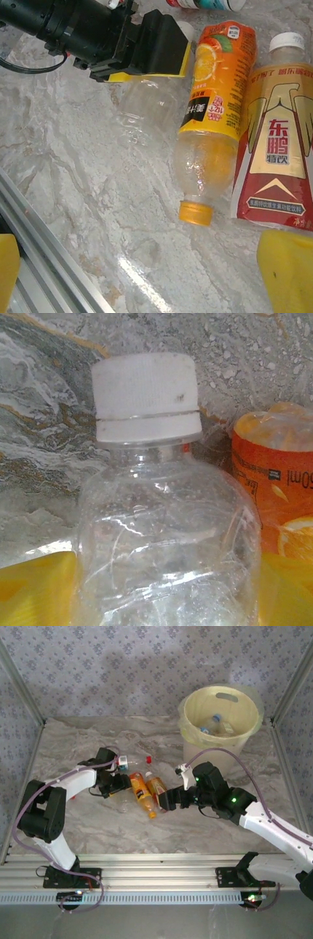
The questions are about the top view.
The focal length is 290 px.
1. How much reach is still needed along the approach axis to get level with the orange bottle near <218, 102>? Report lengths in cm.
18 cm
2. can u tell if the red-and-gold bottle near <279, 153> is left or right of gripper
Right
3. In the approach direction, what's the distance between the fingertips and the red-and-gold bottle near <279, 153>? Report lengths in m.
0.12 m
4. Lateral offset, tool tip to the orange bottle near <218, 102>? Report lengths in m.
0.08 m to the right
